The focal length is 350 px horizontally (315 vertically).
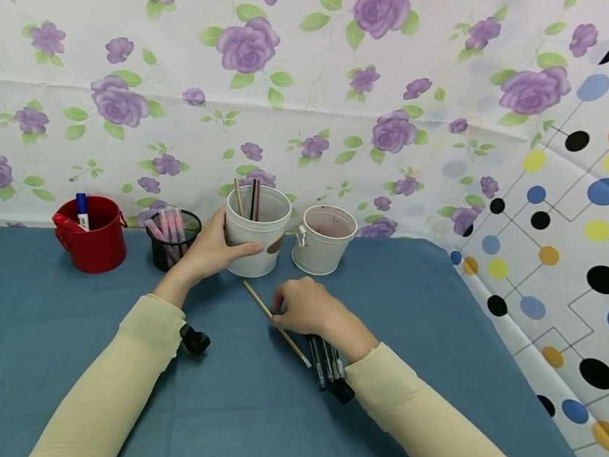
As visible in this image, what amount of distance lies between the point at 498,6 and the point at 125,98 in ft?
1.82

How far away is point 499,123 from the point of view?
64.8 centimetres

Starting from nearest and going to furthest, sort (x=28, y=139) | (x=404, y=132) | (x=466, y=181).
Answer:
1. (x=28, y=139)
2. (x=404, y=132)
3. (x=466, y=181)

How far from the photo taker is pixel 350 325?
0.44m

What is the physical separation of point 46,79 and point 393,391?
0.62 metres

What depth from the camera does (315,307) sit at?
462mm

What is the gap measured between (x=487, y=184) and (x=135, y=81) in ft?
2.09

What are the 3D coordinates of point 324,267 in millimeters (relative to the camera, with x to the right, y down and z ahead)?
(35, 81, 684)

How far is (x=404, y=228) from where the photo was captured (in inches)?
31.83

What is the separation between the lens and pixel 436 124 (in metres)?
0.66

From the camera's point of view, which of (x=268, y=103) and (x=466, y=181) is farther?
(x=466, y=181)

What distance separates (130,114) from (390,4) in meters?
0.41

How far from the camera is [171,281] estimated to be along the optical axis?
460 mm

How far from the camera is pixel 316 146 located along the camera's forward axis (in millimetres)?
623

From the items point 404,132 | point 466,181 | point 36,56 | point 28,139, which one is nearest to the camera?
point 36,56

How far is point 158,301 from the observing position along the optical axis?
0.44m

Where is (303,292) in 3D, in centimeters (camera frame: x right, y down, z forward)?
(-0.3, 9.6, 48.9)

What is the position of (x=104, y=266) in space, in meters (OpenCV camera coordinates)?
(-0.342, 0.073, 0.561)

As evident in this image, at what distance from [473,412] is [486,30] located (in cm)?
60.3

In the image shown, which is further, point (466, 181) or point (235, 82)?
point (466, 181)

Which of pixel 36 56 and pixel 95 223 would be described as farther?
pixel 95 223

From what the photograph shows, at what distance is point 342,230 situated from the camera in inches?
27.25

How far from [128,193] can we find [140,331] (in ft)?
1.01
